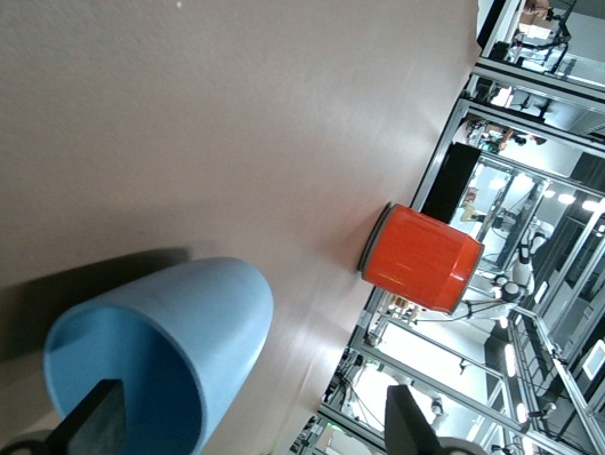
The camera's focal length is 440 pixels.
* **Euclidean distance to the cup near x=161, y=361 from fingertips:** 7.8 centimeters
